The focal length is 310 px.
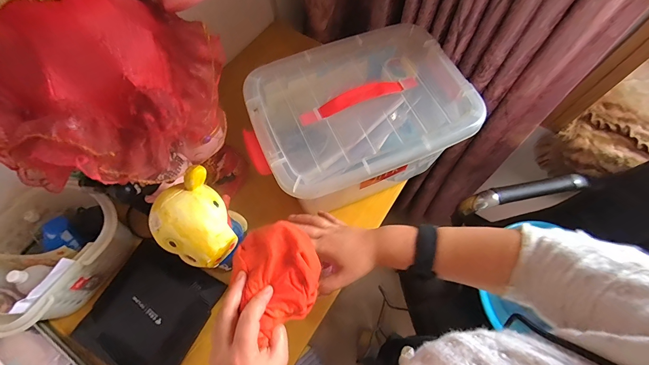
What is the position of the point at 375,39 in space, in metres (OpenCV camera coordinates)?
(0.088, -0.247, 0.530)

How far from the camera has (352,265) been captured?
1.333 ft

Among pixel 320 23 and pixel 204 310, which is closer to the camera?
pixel 204 310

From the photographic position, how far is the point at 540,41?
523mm

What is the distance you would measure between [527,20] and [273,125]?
45.1cm

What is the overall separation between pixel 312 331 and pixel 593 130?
853mm

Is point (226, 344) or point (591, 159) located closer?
point (226, 344)

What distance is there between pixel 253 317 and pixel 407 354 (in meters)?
0.25

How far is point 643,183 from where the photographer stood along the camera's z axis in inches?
25.83

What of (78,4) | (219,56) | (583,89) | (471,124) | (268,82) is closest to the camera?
(78,4)

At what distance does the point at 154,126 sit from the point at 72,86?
0.233ft

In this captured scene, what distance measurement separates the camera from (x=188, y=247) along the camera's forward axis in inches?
14.33

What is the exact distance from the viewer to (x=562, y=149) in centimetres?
81.5

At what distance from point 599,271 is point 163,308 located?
1.798ft

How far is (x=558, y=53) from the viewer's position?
0.54m

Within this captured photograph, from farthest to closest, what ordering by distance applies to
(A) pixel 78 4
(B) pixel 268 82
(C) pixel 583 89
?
1. (C) pixel 583 89
2. (B) pixel 268 82
3. (A) pixel 78 4

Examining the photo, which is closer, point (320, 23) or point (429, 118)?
point (429, 118)

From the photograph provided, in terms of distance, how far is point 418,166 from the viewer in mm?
560

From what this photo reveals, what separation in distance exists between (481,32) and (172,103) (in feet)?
1.80

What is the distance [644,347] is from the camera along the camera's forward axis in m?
0.17

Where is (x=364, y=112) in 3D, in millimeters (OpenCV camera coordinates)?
(61, -108, 472)

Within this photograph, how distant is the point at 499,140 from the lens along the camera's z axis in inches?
31.16

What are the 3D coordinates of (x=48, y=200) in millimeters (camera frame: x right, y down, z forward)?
(-475, 31, 528)
